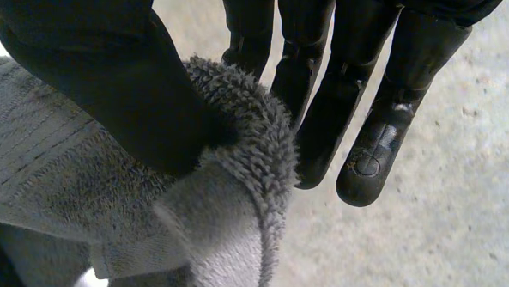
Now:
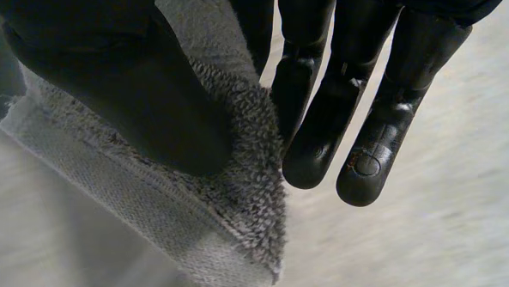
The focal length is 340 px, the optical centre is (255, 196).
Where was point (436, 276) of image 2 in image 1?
out of view
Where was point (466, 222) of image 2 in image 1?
out of view
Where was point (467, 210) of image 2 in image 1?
out of view
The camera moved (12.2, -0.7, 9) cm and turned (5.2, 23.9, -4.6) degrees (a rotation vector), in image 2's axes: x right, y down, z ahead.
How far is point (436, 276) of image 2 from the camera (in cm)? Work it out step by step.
In image 1: out of view, so can't triangulate
Depth ≈ 63.0 cm
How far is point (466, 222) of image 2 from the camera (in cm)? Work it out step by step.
In image 1: out of view, so can't triangulate
Depth ≈ 65.4 cm
